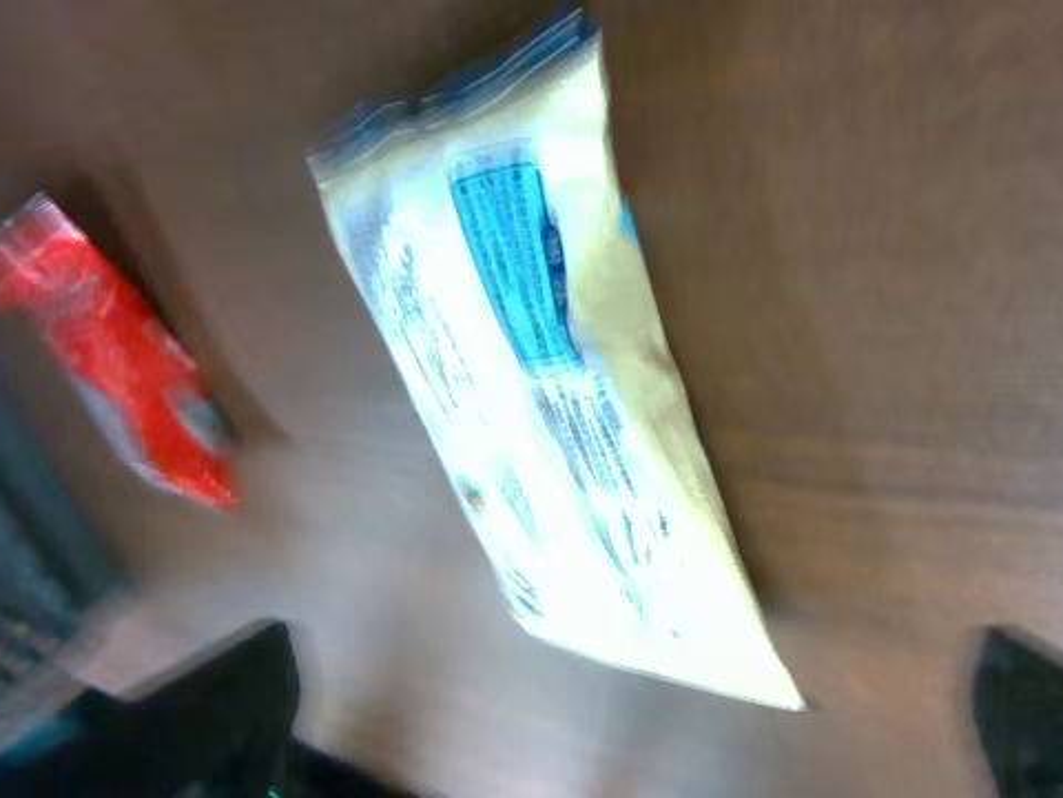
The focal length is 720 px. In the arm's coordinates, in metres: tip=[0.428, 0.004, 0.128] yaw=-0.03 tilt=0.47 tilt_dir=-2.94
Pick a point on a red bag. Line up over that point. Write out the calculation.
Red bag: at (40, 273)
Where the gripper would land: (853, 296)
Gap right in the picture: about -0.387 m
Gap up in the picture: about -0.053 m (as if seen from straight overhead; perspective puts the point's pixel above the landing spot)
Picture right, in the arm's axes = (cos(yaw), sin(yaw)) = (cos(-0.03), sin(-0.03)) = (1.000, -0.030)
Picture up, in the arm's axes = (-sin(yaw), cos(yaw)) = (0.030, 1.000)
Move = gap right * picture right + gap up * picture up = -0.387 * (1.000, -0.030) + (-0.053) * (0.030, 1.000) = (-0.389, -0.041) m
Goal = tip + move = (0.428, 0.004) + (-0.389, -0.041) = (0.039, -0.037) m
Distance to move = sqrt((-0.389)^2 + (-0.041)^2) = 0.391 m
Lined up already (within 0.02 m)? 0.391 >= 0.02, so no
